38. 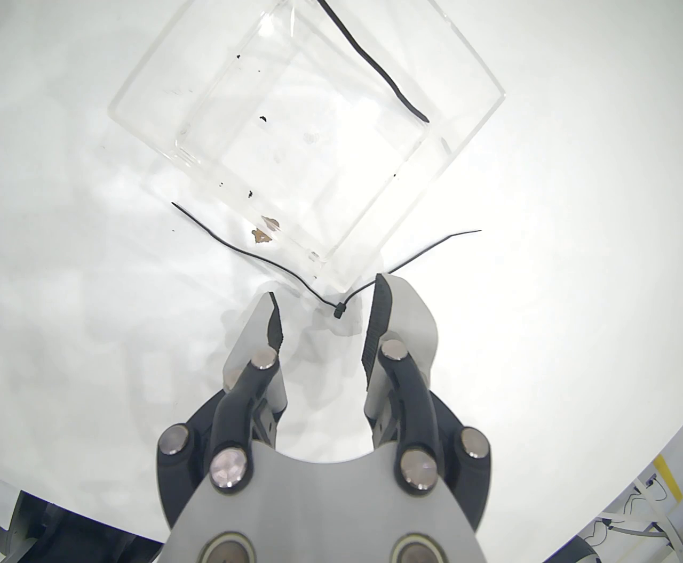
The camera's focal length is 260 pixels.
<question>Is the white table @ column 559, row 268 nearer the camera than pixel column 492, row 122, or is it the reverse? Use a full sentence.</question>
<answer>Looking at the white table @ column 559, row 268 and pixel column 492, row 122, the camera sits closer to pixel column 492, row 122.</answer>
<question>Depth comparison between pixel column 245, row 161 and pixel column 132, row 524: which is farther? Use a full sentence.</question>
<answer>Comparing pixel column 245, row 161 with pixel column 132, row 524, the object at greater depth is pixel column 132, row 524.</answer>
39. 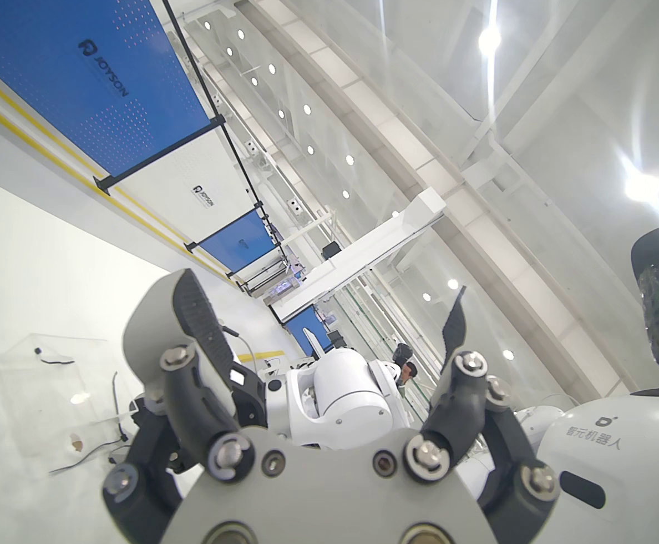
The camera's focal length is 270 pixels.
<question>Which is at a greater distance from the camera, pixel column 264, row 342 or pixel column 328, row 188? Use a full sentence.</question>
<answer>Comparing pixel column 264, row 342 with pixel column 328, row 188, the object at greater depth is pixel column 328, row 188.</answer>
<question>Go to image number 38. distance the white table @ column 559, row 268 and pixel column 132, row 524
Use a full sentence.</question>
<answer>Taking depth into account, the white table @ column 559, row 268 and pixel column 132, row 524 are 35.8 centimeters apart.</answer>
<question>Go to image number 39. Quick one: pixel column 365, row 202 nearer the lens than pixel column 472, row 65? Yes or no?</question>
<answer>no</answer>
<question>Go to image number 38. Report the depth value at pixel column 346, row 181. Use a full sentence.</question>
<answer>The z-distance from the camera to pixel column 346, row 181 is 12.9 centimeters.</answer>
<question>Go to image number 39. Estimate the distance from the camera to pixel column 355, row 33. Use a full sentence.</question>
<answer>By my estimate, pixel column 355, row 33 is 469.2 centimeters from the camera.</answer>
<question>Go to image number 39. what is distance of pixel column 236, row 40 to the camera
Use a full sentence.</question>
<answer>Measured from the camera, pixel column 236, row 40 is 613.8 centimeters away.</answer>
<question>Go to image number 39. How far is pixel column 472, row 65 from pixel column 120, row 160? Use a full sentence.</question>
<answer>The 3D distance between pixel column 472, row 65 and pixel column 120, row 160 comes to 439.1 centimeters.</answer>
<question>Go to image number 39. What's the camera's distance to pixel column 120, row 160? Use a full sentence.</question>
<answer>The photo places pixel column 120, row 160 at a depth of 207.7 centimeters.</answer>
